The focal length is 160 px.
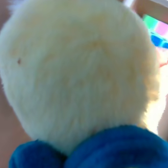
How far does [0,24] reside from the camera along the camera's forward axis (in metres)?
0.323

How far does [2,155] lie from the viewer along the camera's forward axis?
31.3 centimetres

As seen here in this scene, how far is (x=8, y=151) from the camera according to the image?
0.310 m

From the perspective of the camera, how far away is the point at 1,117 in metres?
0.316

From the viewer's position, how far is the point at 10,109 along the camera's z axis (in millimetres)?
311

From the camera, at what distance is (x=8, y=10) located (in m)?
0.319

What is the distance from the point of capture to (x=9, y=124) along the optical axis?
0.311 metres

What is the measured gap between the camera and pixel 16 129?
12.05 inches

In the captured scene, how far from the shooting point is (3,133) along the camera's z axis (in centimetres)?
31.3
